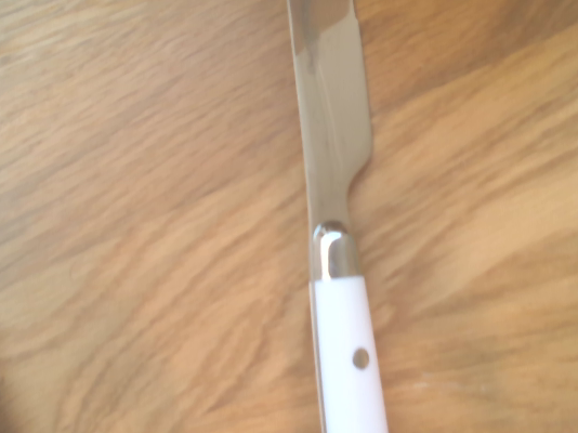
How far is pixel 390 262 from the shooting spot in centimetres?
18.1

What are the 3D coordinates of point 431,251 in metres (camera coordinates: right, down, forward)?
(0.039, 0.010, 0.182)

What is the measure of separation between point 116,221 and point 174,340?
0.036 metres

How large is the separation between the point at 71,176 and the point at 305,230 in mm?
66

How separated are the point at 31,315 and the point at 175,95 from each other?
0.071 metres

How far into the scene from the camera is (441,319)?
180mm

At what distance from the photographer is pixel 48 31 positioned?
0.596ft

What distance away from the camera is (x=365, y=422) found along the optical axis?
16.2 centimetres

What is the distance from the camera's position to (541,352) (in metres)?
0.182

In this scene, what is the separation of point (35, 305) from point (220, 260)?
0.164 ft

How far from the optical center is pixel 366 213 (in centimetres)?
18.2

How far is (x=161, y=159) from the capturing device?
180 mm

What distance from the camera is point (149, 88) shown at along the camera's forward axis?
182 millimetres

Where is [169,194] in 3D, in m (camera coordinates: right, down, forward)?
(-0.033, -0.006, 0.179)

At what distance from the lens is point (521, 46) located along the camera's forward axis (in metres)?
0.190

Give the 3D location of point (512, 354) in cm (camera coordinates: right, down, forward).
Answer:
(6.0, 3.7, 18.1)

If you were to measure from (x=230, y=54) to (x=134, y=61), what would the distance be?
27mm

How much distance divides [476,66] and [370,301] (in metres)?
0.073
